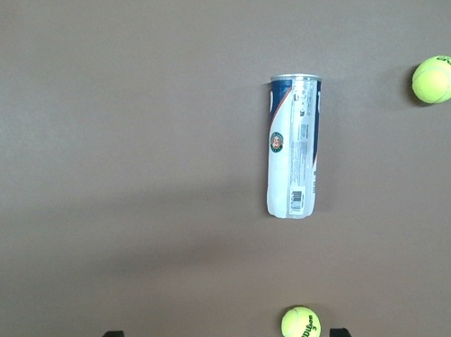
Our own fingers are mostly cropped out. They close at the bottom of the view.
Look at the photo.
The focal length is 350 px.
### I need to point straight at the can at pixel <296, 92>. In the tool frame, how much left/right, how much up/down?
7.7cm right and 18.4cm up

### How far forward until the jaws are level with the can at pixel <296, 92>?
34.7cm

